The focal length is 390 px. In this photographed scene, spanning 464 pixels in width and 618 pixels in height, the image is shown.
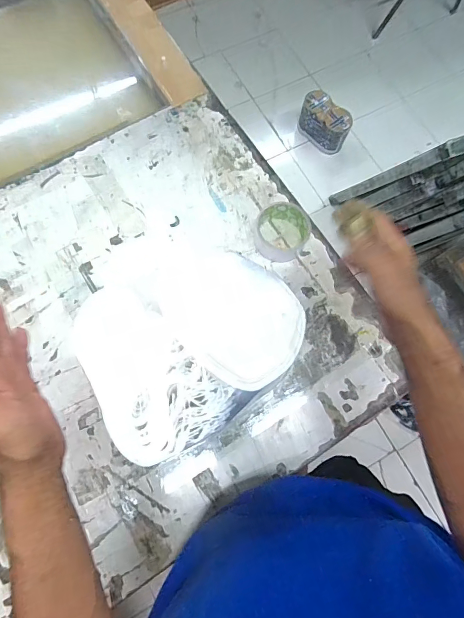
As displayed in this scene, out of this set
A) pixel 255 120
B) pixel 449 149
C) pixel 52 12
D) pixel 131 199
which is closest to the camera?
pixel 131 199

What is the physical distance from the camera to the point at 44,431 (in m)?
0.30

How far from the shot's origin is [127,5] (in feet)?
2.46

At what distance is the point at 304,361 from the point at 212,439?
0.18 m

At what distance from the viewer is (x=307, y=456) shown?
0.56 m

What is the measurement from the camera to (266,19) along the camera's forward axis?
172.2 centimetres

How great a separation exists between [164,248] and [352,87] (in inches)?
60.90

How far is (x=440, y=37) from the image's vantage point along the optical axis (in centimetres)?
166.5

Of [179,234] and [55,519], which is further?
[179,234]

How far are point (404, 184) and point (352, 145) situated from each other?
0.53 metres

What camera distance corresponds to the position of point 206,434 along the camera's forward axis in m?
0.32

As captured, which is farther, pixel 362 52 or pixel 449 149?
pixel 362 52

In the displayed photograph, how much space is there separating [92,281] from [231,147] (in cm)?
33.8

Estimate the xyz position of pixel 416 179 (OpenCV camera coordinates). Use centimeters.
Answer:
(51.7, -36.3, 108.9)

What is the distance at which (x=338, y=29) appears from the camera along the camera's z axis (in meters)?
1.71

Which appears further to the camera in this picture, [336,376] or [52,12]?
[52,12]

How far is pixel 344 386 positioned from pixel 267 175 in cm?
38.0

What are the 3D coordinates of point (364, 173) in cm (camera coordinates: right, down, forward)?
(52.0, -53.2, 153.0)

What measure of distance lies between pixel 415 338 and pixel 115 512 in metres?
0.45

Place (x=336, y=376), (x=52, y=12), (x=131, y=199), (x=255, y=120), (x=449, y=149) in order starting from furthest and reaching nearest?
1. (x=255, y=120)
2. (x=449, y=149)
3. (x=52, y=12)
4. (x=131, y=199)
5. (x=336, y=376)

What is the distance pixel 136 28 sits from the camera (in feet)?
2.44

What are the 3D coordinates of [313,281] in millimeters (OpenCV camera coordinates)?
(133, -45, 634)

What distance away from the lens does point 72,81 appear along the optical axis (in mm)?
745
